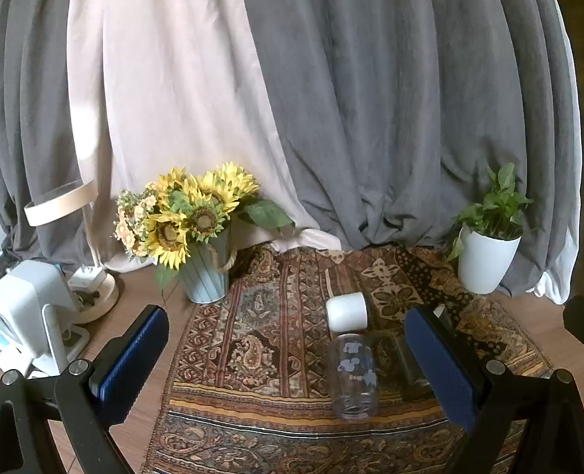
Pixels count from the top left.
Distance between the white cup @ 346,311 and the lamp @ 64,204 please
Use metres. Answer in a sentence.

It comes to 0.544 meters.

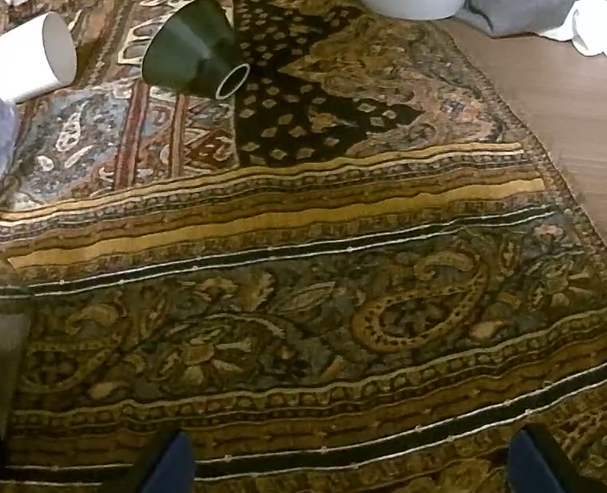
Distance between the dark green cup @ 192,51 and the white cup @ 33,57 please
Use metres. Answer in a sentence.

It comes to 0.146 meters.

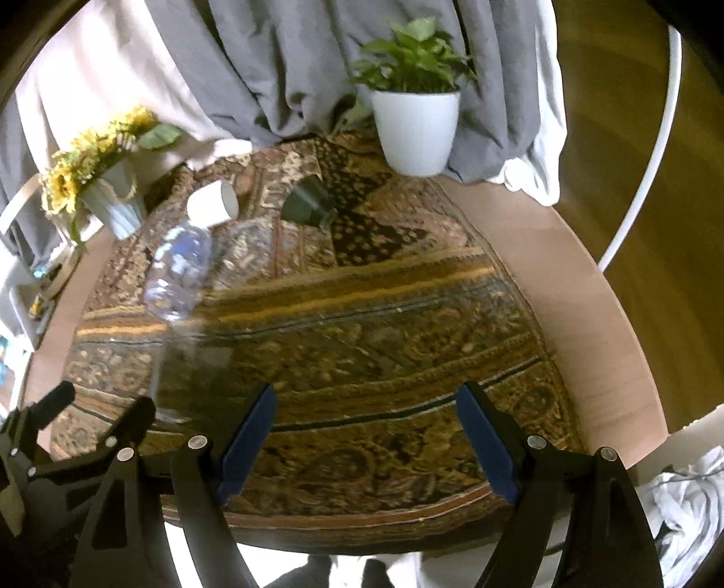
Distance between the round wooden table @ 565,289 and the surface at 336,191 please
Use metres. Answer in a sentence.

It comes to 0.353 meters.

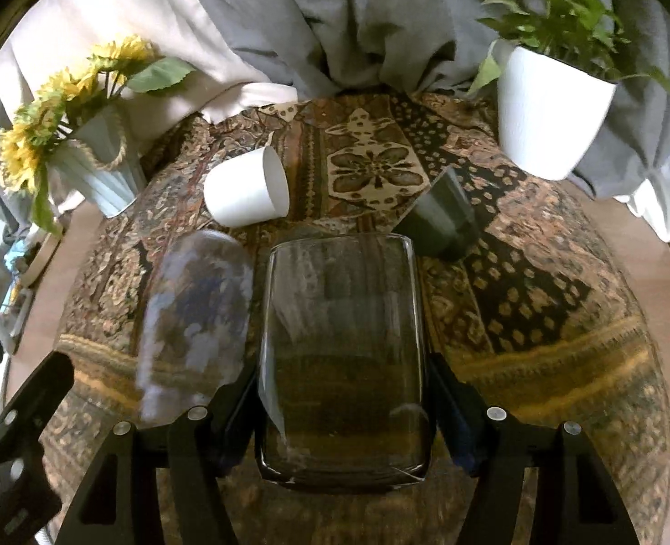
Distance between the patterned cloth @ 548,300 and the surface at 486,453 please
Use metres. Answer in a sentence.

It comes to 0.171 meters.

